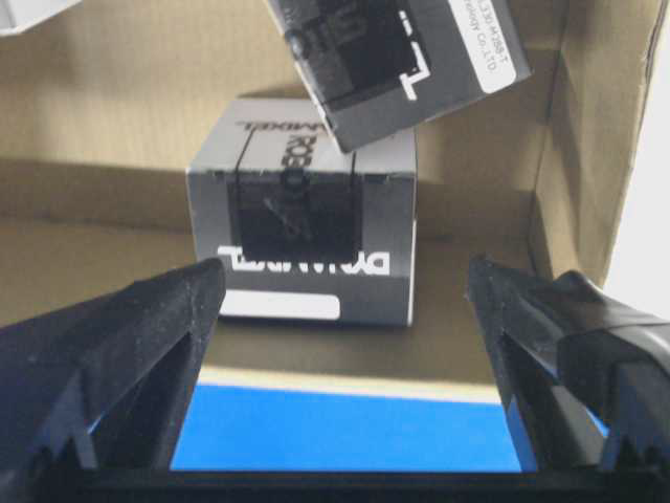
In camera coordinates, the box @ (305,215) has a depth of 17.6 centimetres.
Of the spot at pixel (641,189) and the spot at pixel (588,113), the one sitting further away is the spot at pixel (641,189).
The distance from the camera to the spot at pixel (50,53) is 21.6 centimetres.
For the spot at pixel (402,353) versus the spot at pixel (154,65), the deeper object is the spot at pixel (154,65).
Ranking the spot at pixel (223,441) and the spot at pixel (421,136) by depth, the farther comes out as the spot at pixel (223,441).
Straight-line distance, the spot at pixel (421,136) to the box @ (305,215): 6.2 centimetres.
